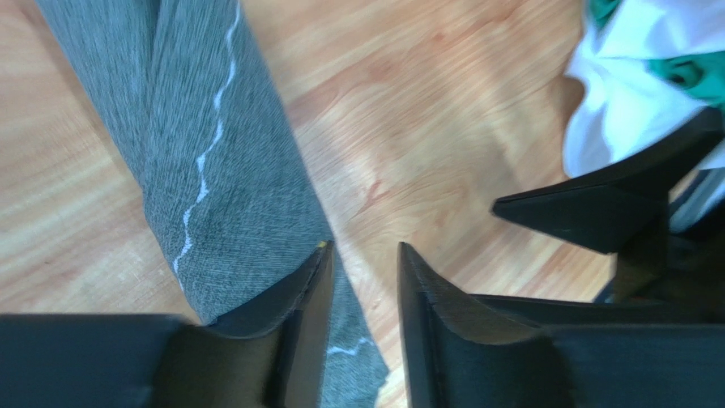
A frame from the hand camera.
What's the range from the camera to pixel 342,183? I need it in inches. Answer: 8.4in
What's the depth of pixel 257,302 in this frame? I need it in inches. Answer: 3.6in
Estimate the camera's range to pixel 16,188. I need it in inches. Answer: 5.9in
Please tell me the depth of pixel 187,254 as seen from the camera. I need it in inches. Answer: 5.8in
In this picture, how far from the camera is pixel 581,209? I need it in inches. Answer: 8.4in
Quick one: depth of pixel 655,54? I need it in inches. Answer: 11.1in
